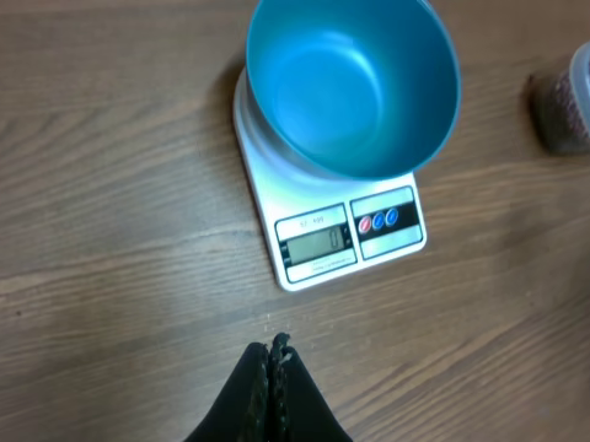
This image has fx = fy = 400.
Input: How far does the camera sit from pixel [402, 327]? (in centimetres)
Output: 38.2cm
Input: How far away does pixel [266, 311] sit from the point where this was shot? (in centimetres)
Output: 34.3cm
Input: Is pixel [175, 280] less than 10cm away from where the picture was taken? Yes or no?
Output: No
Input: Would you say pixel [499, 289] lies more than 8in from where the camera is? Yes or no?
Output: Yes
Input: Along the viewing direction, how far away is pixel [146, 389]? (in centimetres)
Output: 30.5cm
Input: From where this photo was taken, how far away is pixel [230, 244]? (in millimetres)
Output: 342mm
